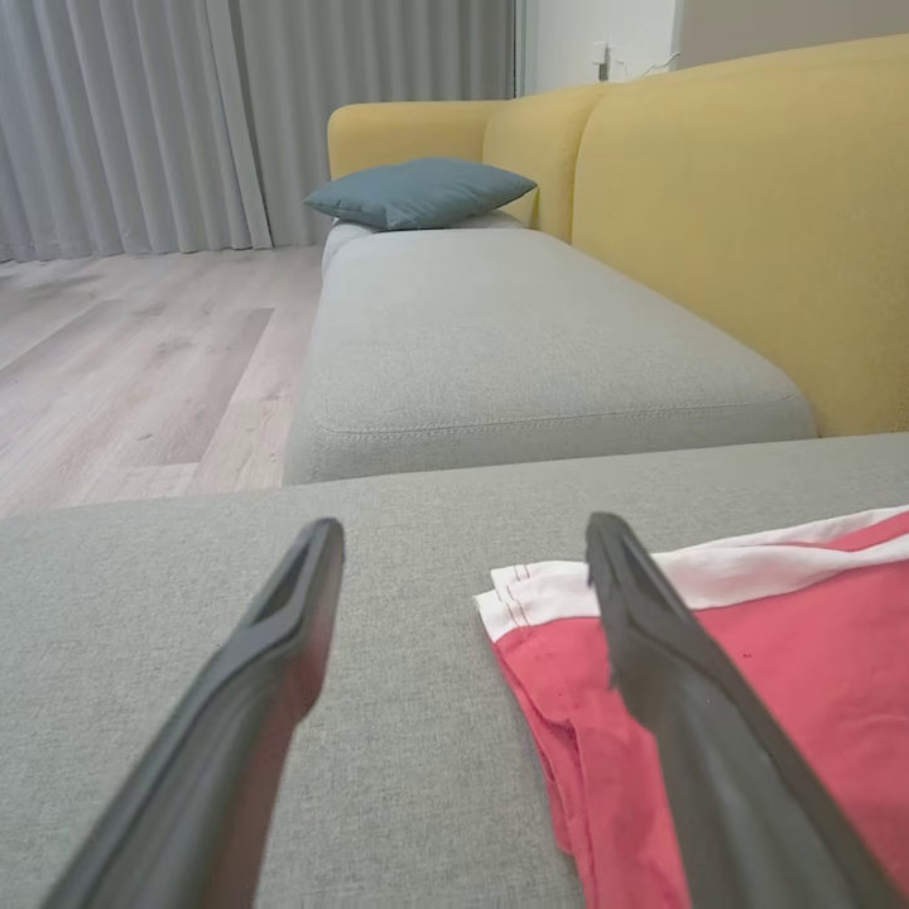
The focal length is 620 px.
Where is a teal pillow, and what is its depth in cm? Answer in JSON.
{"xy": [426, 193], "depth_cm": 156.1}
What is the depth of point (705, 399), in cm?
62.5
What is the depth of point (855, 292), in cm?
62.9
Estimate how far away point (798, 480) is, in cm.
39.8
